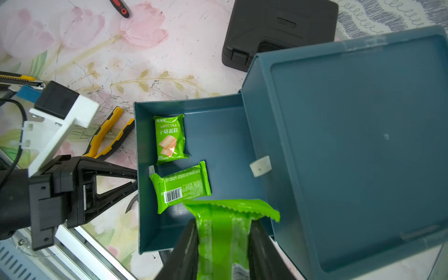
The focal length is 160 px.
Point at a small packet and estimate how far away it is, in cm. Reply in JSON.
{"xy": [170, 135], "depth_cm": 25.7}
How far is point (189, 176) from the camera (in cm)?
24.5
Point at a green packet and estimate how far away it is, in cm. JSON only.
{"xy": [185, 185], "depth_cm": 24.2}
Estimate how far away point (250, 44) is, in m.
0.316
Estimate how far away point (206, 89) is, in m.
0.362
